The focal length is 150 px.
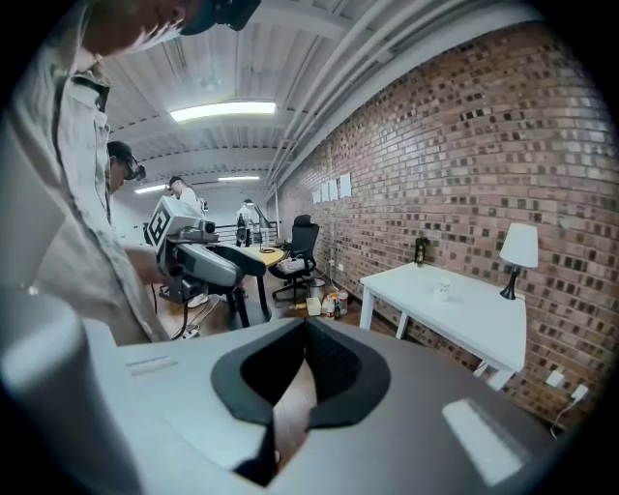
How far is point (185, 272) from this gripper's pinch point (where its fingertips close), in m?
0.19

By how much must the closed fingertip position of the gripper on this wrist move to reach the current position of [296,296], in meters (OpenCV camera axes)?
(-0.184, 0.653, 1.864)

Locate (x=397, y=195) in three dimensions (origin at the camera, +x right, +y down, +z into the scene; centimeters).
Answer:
(74.7, -43.1, 111.4)

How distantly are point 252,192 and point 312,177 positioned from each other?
9.993 feet

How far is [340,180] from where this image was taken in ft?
6.07

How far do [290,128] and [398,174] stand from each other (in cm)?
191.0

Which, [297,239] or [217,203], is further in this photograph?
[217,203]

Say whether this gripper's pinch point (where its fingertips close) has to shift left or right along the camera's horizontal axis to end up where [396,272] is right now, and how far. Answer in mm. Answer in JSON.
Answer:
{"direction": "right", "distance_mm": 567}

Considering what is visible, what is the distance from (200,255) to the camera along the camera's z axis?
0.15m

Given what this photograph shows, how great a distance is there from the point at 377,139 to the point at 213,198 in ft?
17.28

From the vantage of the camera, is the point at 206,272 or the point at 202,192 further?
the point at 202,192

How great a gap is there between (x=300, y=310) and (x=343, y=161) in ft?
6.48

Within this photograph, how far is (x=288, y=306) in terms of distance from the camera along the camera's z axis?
1818mm

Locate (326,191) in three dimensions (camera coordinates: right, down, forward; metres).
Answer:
(0.261, -0.865, 2.253)

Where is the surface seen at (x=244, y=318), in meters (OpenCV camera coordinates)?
(-0.697, 0.771, 1.378)

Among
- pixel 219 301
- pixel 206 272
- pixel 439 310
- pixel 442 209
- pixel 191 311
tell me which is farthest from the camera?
pixel 219 301

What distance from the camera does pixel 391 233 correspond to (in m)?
1.24

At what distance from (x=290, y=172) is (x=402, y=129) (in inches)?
139.31

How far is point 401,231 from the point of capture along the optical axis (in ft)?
3.69

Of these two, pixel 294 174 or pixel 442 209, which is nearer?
pixel 442 209

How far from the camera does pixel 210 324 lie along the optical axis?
143.0 cm

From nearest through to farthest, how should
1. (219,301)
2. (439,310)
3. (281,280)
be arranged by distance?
(439,310)
(219,301)
(281,280)

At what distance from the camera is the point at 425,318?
0.44 metres

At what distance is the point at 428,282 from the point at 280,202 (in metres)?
5.17

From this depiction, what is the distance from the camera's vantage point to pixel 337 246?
86.05 inches

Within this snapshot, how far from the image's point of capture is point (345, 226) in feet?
6.26

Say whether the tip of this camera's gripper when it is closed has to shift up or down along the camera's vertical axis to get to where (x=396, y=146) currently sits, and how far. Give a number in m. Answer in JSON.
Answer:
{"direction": "up", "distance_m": 0.902}
